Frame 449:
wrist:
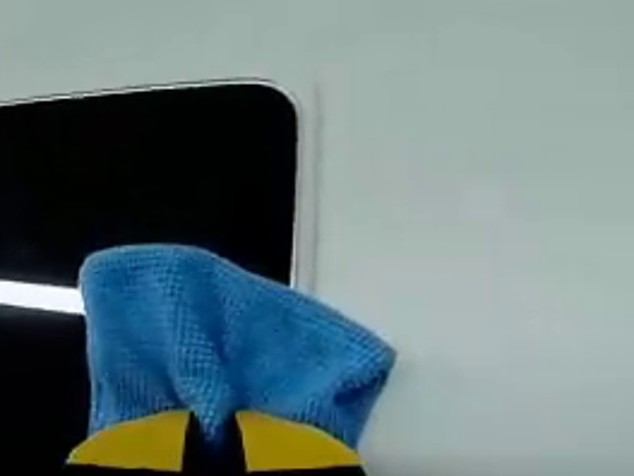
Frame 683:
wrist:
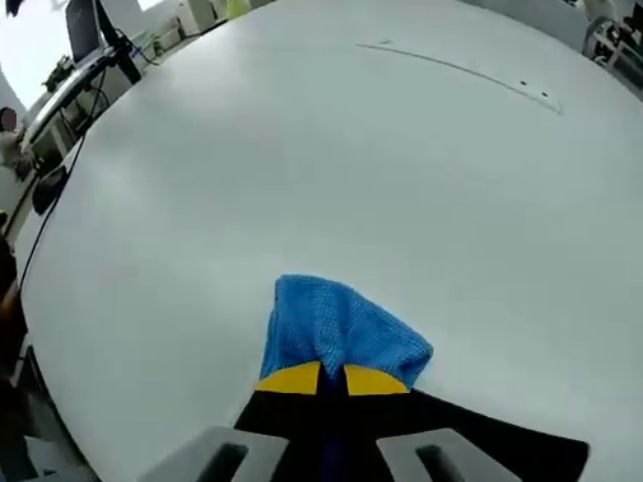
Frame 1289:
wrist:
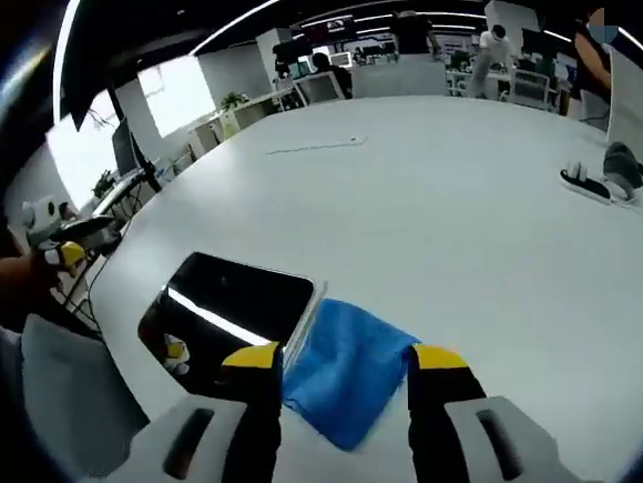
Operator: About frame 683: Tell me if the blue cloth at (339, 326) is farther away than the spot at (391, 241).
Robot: No
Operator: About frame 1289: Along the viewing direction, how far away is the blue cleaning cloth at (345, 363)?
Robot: About 14.5 cm
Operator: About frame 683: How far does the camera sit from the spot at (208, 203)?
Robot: About 19.9 cm
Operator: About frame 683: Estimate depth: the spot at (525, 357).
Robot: About 11.6 cm
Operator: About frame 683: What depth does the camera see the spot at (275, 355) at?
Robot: About 12.2 cm
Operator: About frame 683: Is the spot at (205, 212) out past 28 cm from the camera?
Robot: No
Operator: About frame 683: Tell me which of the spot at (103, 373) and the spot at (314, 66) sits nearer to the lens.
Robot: The spot at (103, 373)
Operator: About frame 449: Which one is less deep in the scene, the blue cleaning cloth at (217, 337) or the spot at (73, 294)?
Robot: The blue cleaning cloth at (217, 337)
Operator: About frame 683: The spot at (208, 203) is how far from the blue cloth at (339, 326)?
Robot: About 14.5 cm
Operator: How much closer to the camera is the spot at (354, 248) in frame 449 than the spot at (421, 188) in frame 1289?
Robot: 15.3 cm
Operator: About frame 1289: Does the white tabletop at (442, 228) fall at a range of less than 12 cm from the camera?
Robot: No
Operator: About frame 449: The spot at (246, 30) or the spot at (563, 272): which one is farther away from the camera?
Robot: The spot at (246, 30)
